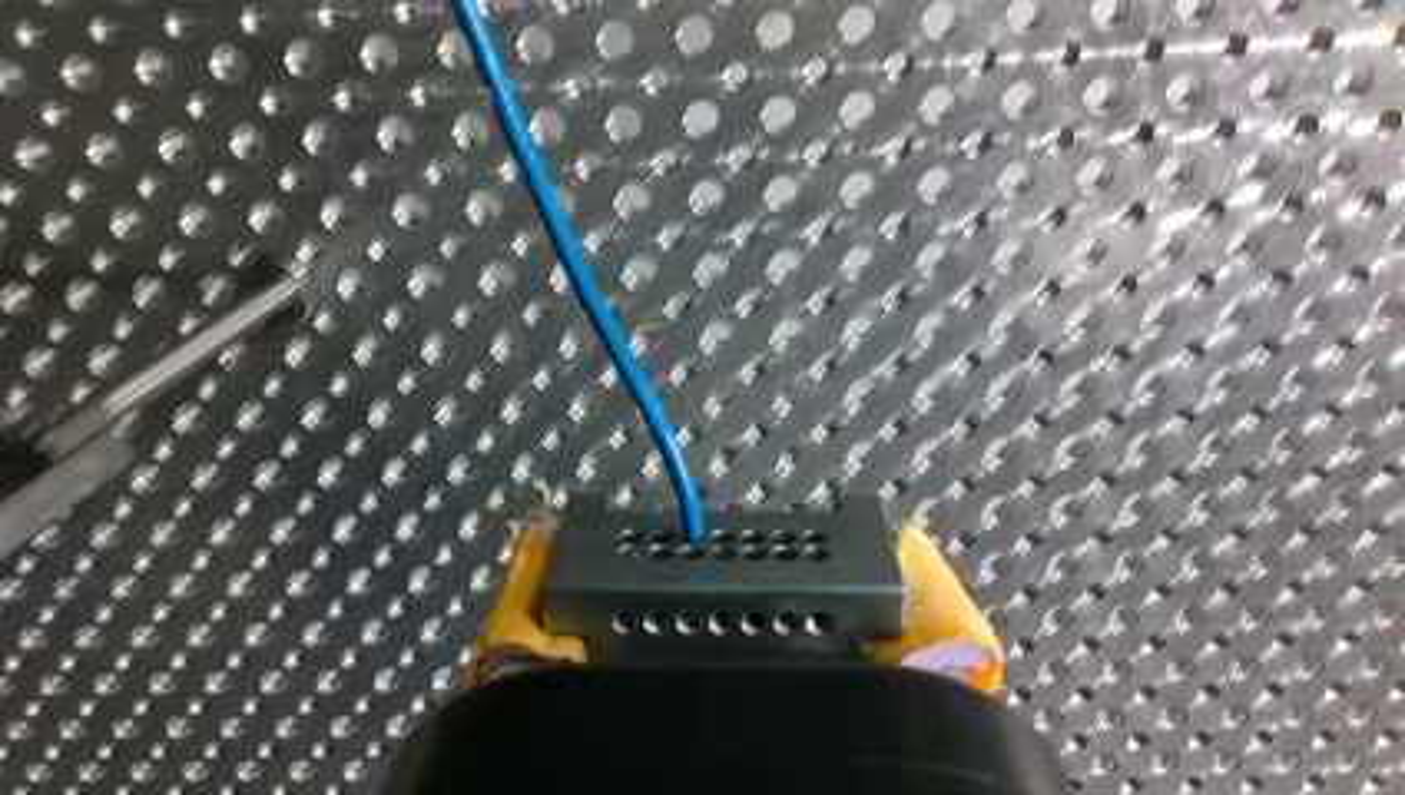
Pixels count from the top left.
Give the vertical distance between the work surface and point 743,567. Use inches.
6.6
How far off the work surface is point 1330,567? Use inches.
0.0
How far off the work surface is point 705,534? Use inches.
6.3
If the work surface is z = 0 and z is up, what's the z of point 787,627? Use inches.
6.8
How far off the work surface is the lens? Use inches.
10.4
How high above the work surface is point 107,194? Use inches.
0.0
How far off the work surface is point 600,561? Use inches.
6.6
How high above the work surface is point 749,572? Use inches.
6.6
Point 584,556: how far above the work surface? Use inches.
6.6
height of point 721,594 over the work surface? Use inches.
6.8
